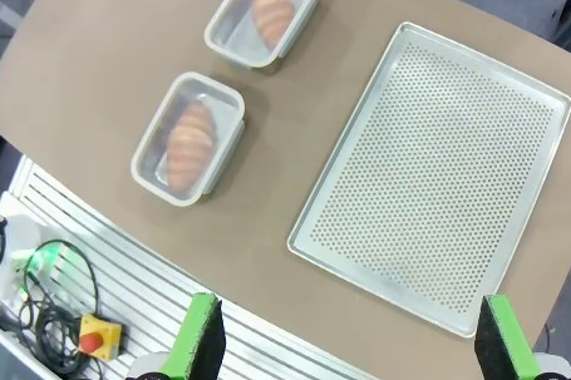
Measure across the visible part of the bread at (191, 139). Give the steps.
Real size ≈ 13.3 cm
Opposite edges: (191, 104), (191, 187)
Size in pixels = 187 - 104 = 83 px
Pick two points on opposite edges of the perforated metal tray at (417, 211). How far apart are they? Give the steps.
Real size ≈ 30.8 cm
Opposite edges: (344, 131), (526, 222)
Size in pixels = √((526 - 344)² + (222 - 131)²) = 203 px
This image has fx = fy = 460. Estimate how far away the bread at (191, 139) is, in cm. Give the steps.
Depth = focal length · real size / size in pixels = 460 · 13.3 / 83 = 73.7 cm
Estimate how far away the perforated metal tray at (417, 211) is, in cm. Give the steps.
Depth = focal length · real size / size in pixels = 460 · 30.8 / 203 = 69.8 cm
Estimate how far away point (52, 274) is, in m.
0.829
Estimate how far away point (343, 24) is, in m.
0.727
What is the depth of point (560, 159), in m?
0.660
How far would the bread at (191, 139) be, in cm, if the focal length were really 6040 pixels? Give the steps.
Depth = focal length · real size / size in pixels = 6040 · 13.3 / 83 = 967.9 cm
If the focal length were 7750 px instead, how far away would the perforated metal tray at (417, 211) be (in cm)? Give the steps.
Depth = focal length · real size / size in pixels = 7750 · 30.8 / 203 = 1175.9 cm
